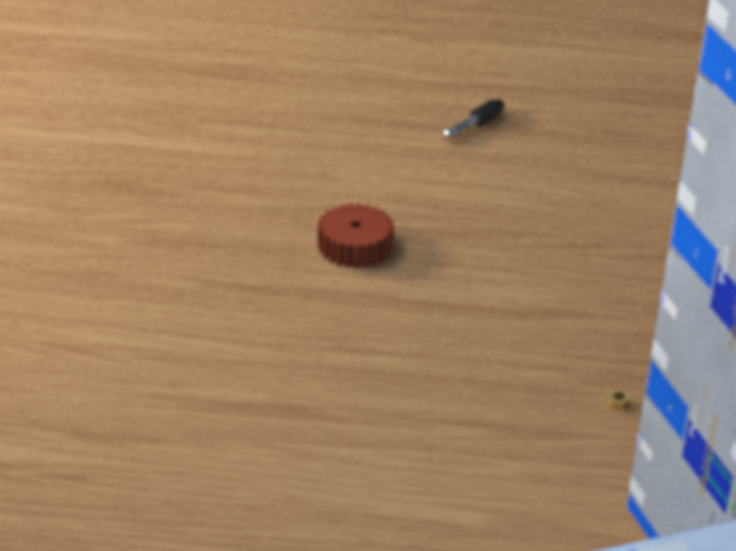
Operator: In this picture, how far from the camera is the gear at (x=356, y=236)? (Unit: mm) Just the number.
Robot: 916
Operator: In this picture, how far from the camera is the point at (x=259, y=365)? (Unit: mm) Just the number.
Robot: 851
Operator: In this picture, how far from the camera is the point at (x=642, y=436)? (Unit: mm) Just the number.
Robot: 741
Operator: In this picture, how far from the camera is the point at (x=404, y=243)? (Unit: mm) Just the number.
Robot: 938
